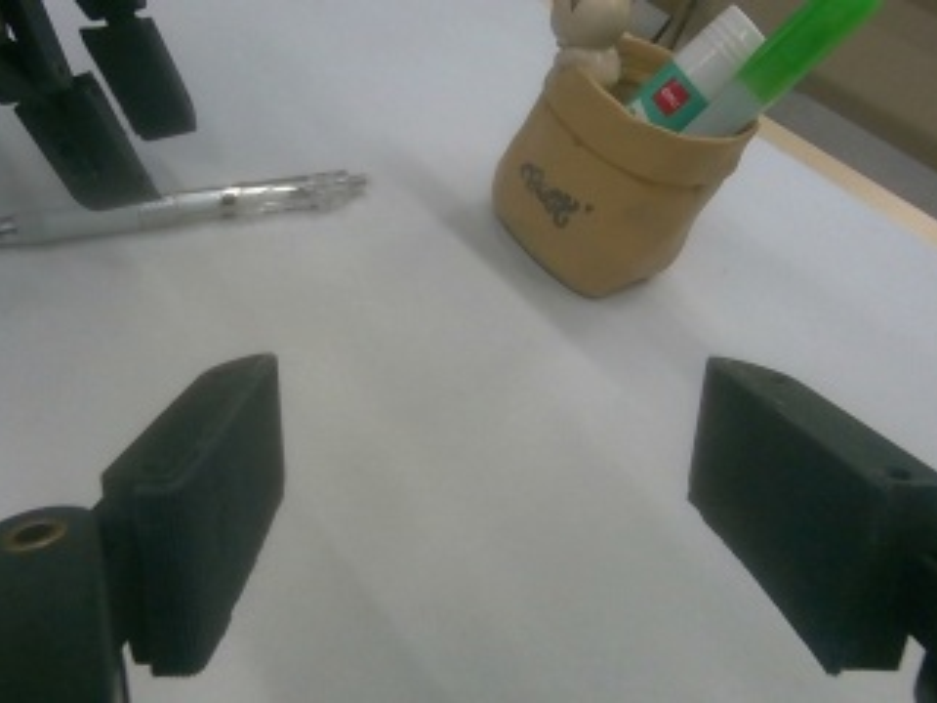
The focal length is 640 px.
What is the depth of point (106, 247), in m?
0.225
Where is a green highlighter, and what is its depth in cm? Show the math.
Pixel: (812, 33)
Opposite edges: (762, 46), (795, 82)
Size in the image = √((795 − 762)² + (82 − 46)²) = 49 px
Actual size ≈ 1.6 cm
Depth = focal length × actual size ÷ size in the image = 640 × 1.6 ÷ 49 = 20.9 cm
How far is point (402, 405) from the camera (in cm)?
20.9
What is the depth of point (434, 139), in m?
0.320
